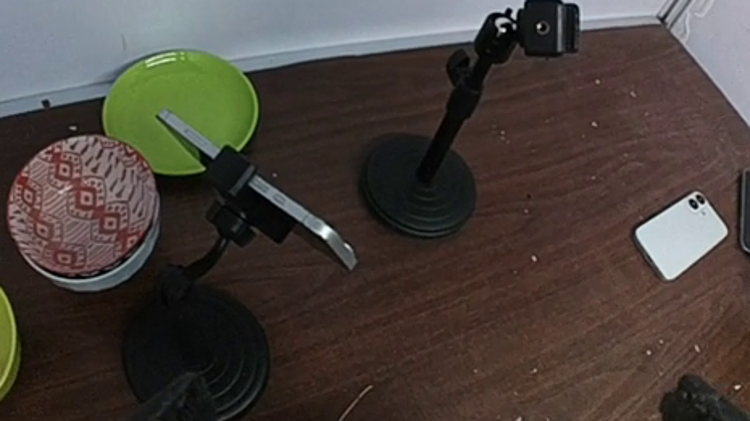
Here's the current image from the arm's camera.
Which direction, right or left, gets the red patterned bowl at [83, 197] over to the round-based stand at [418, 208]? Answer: Right.
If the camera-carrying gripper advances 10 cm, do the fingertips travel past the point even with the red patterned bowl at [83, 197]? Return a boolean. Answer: False
